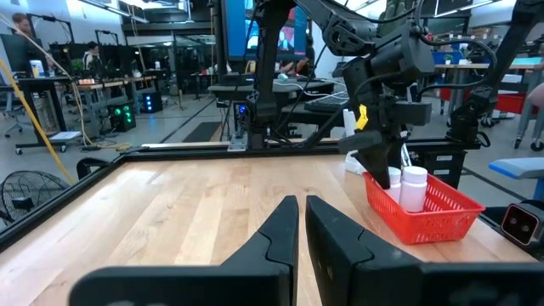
Would shifting the gripper to the left, as the camera sees it, shrink its sideways misalignment with the cap at (414, 173)?
Answer:
no
If the red basket at (443, 223) were pushed a little toward the left edge of the frame, would it get farther from the centre?
Answer:
no
